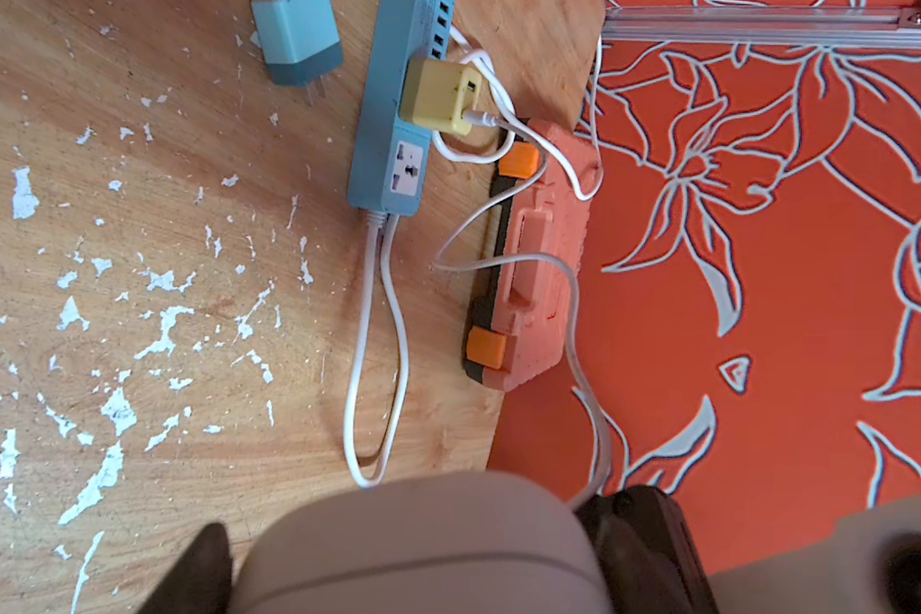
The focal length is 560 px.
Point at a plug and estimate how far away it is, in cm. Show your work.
Pixel: (442, 88)
Edge pixels: (404, 88), (475, 102)
Size in the image = sqrt((475 - 404)**2 + (102 - 88)**2) = 72 px
Actual size ~ 4.9 cm
Distance = focal length * actual size / size in the image = 560 * 4.9 / 72 = 38.1 cm
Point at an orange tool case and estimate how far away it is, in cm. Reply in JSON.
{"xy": [520, 314], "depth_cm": 58.4}
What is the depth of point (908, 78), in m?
0.709
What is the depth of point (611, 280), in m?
0.808
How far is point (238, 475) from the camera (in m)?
0.355
